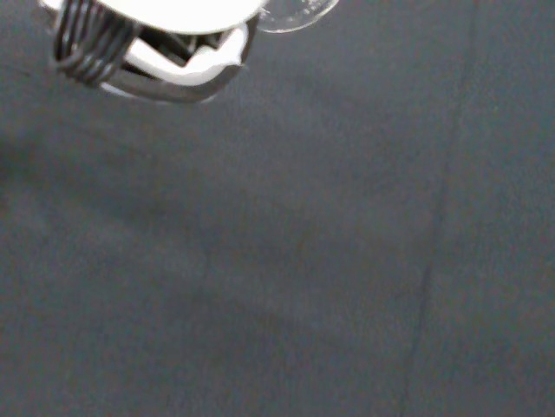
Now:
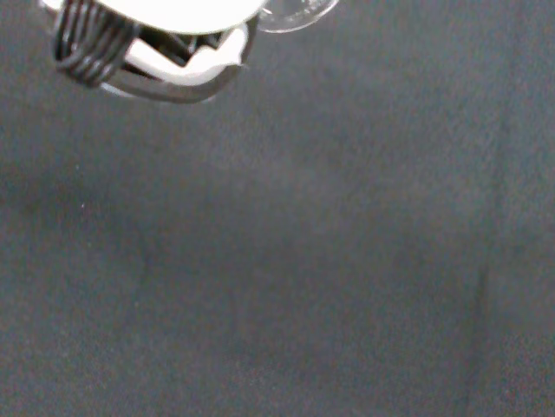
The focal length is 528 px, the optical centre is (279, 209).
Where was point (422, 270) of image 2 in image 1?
[389, 265]
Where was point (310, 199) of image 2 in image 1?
[316, 214]
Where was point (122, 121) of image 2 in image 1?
[190, 158]
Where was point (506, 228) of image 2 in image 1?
[446, 238]
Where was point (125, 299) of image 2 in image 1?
[196, 278]
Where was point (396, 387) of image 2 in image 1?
[370, 339]
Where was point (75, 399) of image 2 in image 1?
[168, 340]
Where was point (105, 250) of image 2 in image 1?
[182, 246]
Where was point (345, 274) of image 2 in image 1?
[338, 266]
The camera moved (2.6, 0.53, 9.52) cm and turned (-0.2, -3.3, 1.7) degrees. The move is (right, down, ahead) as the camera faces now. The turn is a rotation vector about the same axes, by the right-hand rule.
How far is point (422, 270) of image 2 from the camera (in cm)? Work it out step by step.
Same point in image 1: (389, 265)
Lens distortion: small
Without the rotation = (389, 265) rotated by (0.2, 3.3, -1.7) degrees = (423, 260)
Shift in y = 260 − 270 = -10 px
Pixels from centre = 260 − 209 = 51 px
Depth = (focal length × move down − pixels from centre × move ahead) ÷ shift = (528 × 0.53 − 51 × 9.52) ÷ (-10) = (279.84 − 485.52) ÷ (-10) = -205.68 ÷ (-10) = 20.6 cm
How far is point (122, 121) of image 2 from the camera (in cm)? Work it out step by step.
Same point in image 1: (190, 158)
Lens distortion: small
Without the rotation = (190, 158) rotated by (0.2, 3.3, -1.7) degrees = (219, 159)
Shift in x = 219 − 122 = 97 px
Pixels from centre = 219 − 279 = -60 px
Depth = (focal length × move right − pixels from centre × move ahead) ÷ shift = (528 × 2.6 − (-60) × 9.52) ÷ 97 = (1372.8 − (-571.2)) ÷ 97 = 1944 ÷ 97 = 20.0 cm
